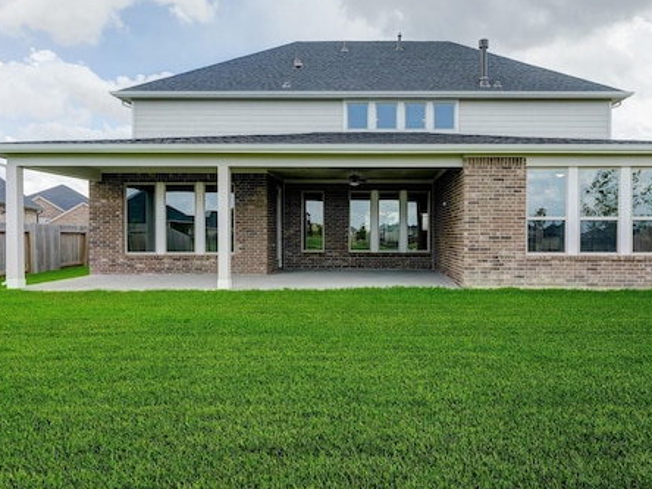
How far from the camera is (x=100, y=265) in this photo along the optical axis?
1451 centimetres

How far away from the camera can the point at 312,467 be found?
110 inches

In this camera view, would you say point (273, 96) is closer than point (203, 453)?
No

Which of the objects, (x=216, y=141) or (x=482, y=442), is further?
(x=216, y=141)

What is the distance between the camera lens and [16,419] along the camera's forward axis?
3.70m

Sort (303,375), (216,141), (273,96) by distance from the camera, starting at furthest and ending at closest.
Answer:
(273,96), (216,141), (303,375)

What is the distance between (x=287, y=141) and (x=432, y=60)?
7703 mm

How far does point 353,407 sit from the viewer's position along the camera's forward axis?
3645mm

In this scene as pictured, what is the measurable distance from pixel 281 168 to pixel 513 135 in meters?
7.32

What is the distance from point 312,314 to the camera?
7.54 metres

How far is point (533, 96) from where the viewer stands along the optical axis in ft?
47.1

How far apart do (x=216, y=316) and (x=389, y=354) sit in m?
3.35

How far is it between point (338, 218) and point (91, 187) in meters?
6.91

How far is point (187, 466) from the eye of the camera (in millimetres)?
2899

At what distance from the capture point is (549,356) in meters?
4.84

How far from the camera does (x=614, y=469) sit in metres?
2.59

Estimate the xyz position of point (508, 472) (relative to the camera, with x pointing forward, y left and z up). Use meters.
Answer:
(2.61, -0.99, -1.23)

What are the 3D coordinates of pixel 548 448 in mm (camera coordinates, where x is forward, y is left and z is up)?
(2864, -1328, -1219)

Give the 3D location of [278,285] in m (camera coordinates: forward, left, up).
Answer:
(11.30, 1.03, -0.91)

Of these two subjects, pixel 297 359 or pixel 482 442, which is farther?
pixel 297 359

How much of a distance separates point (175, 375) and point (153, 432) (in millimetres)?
1269

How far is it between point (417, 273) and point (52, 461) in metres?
11.5

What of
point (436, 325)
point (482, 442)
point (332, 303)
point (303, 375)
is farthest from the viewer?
point (332, 303)
